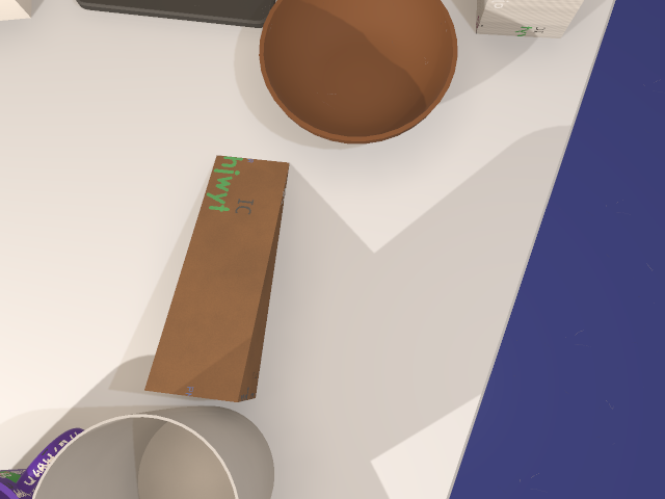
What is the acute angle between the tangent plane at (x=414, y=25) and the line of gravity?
roughly 40 degrees
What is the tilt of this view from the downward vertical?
roughly 12 degrees
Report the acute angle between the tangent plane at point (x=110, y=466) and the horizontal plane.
roughly 88 degrees
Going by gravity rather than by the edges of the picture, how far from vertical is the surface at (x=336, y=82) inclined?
roughly 90 degrees
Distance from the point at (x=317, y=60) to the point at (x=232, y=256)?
roughly 0.157 m
